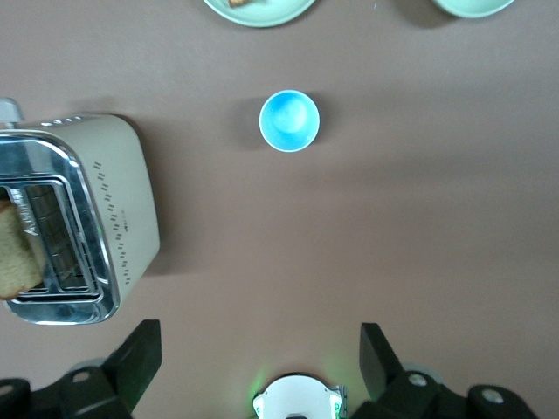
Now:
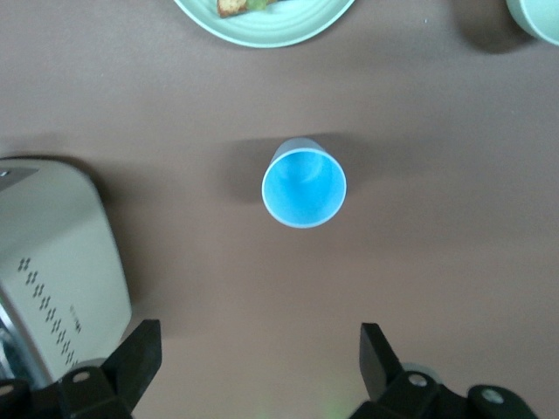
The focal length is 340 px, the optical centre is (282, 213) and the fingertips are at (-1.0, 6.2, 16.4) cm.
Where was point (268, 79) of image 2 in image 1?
[264, 51]
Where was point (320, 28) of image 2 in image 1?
[299, 10]
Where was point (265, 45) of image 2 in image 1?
[261, 24]
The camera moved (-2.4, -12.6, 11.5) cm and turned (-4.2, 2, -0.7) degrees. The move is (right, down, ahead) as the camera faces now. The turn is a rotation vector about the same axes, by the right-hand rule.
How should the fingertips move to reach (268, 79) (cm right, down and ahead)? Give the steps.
Same point in image 1: (264, 51)
Lens distortion: small
Without the rotation = (264, 51) rotated by (4.2, -2, 0.7) degrees = (253, 19)
Parallax in y = 19 - 79 = -60 px
Pixels from centre = 19 - 213 = -194 px
Depth = (focal length · move down - pixels from centre · move ahead) / parallax = (340 · (-12.6) - (-194) · 11.5) / (-60) = (-4284 - (-2231)) / (-60) = -2053 / (-60) = 34.2 cm
Right of the camera = (x - centre x) · depth / focal length = (268 - 282) · 34.2 / 340 = -1.4 cm
Down from the camera = (y - centre y) · depth / focal length = (79 - 213) · 34.2 / 340 = -13.5 cm
Offset = (right, down, depth) - fingertips = (-1.4, -13.5, 34.2) - (-1.0, 6.2, 16.4) = (-0.4, -19.7, 17.8) cm
Is that point where the fingertips would close? no
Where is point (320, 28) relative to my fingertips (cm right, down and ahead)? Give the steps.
Same point in image 1: (299, 10)
Lens distortion: small
Without the rotation = (299, 10) rotated by (4.2, -2, 0.7) degrees = (290, -25)
Parallax in y = -25 - 28 = -53 px
Pixels from centre = -25 - 213 = -238 px
Depth = (focal length · move down - pixels from centre · move ahead) / parallax = (340 · (-12.6) - (-238) · 11.5) / (-53) = (-4284 - (-2737)) / (-53) = -1547 / (-53) = 29.2 cm
Right of the camera ≈ 3.3 cm
Down from the camera ≈ -16.1 cm
Offset = (right, down, depth) - fingertips = (3.3, -16.1, 29.2) - (-1.0, 6.2, 16.4) = (4.3, -22.3, 12.8) cm
Is that point where the fingertips would close? no
